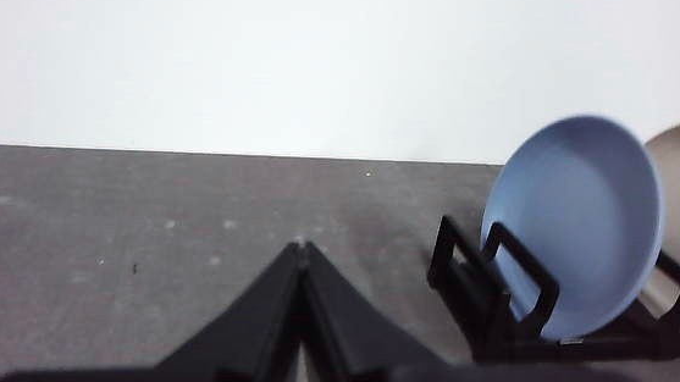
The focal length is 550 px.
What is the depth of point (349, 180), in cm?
76.9
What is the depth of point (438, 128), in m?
0.839
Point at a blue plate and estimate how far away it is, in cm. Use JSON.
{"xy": [576, 193], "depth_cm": 52.1}
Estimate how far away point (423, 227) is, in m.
0.670
